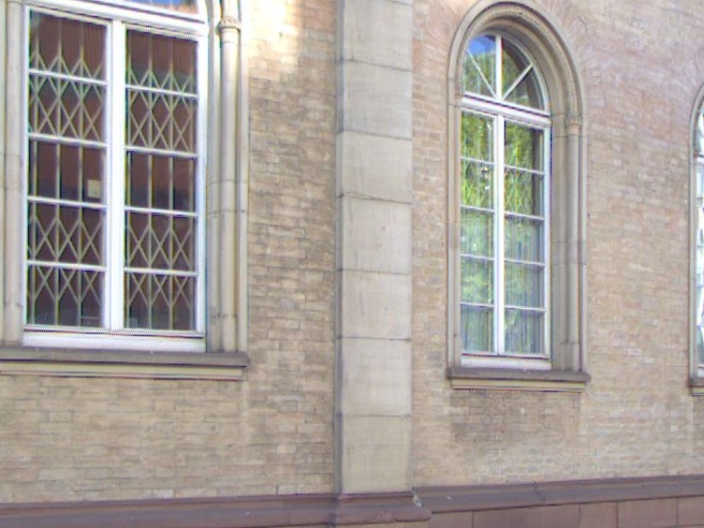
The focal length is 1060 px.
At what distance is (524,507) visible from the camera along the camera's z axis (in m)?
8.11

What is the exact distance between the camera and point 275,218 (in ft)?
22.6

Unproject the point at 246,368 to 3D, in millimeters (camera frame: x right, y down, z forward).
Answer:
(-672, 641, 6687)

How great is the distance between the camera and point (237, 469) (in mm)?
6570

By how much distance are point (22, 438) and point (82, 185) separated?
5.46 ft

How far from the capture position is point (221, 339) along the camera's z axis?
21.6 feet

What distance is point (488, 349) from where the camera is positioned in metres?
8.42

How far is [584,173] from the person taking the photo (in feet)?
29.7

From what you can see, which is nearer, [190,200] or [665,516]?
[190,200]

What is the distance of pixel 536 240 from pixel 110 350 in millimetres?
4118

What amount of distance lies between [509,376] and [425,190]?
1.55 metres

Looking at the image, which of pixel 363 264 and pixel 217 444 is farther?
pixel 363 264

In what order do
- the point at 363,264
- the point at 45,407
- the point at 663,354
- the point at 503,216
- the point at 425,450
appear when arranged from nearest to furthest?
the point at 45,407 → the point at 363,264 → the point at 425,450 → the point at 503,216 → the point at 663,354

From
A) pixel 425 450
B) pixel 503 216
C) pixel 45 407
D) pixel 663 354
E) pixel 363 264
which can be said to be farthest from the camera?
pixel 663 354

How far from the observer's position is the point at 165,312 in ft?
22.7

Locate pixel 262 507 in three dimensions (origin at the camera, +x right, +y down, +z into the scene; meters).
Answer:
(-0.57, 1.47, 6.56)

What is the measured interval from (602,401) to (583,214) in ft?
5.03

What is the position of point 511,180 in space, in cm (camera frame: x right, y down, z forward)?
(137, -67, 922)

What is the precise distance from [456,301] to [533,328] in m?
0.82

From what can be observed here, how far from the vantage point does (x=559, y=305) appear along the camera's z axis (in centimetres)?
880

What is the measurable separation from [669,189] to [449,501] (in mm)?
3808

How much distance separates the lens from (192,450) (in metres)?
6.40

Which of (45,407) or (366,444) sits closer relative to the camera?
(45,407)
